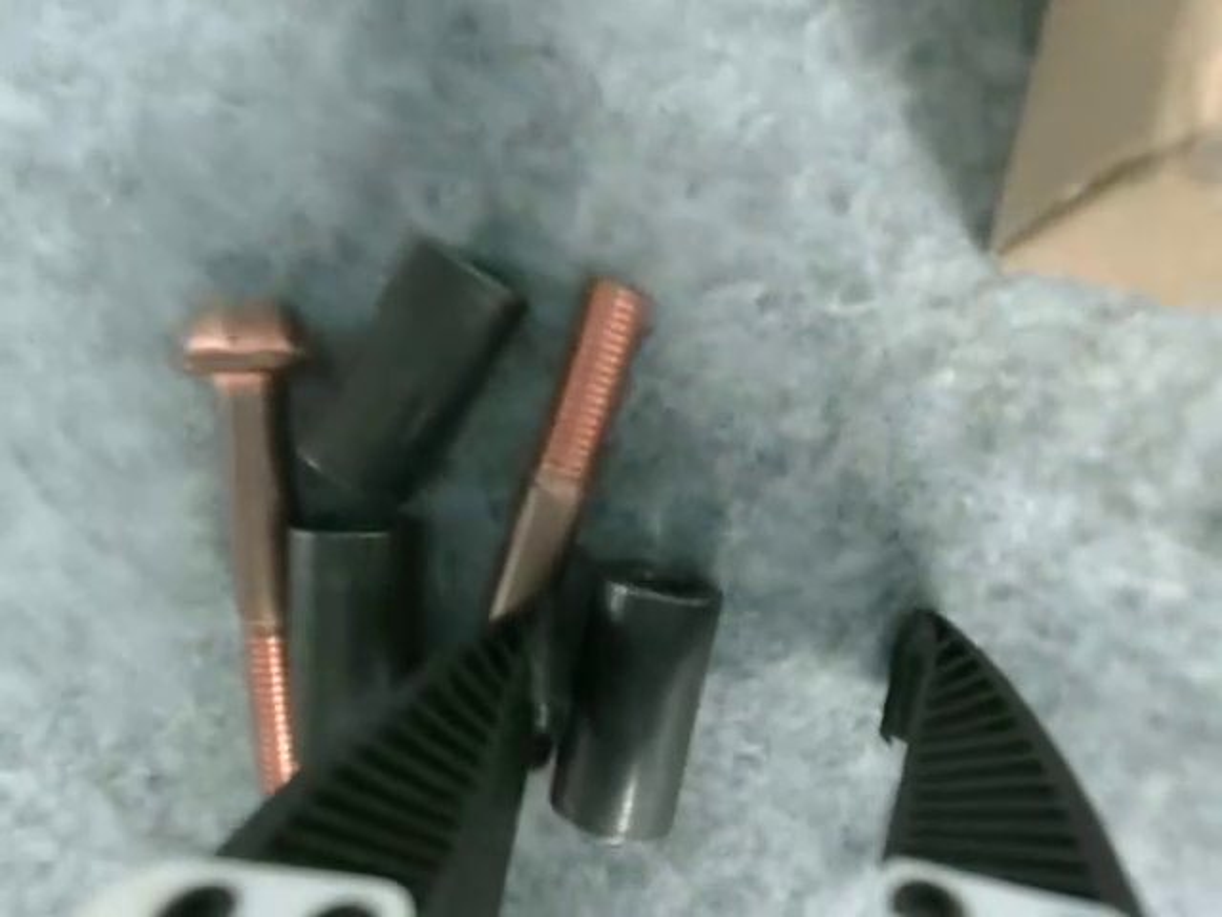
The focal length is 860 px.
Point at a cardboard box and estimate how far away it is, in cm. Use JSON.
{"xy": [1114, 182], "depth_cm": 7.0}
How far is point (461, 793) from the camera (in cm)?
8.8
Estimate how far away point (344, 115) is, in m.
0.119
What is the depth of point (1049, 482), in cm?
10.8
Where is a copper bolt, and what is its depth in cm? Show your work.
Pixel: (613, 325)
Opposite edges: (519, 607), (625, 286)
Span in the image = sqrt((625 - 519)^2 + (607 - 286)^2) = 338 px
Real span: about 4.4 cm
Depth = focal length * real span / span in the image = 860 * 4.4 / 338 = 11.2 cm
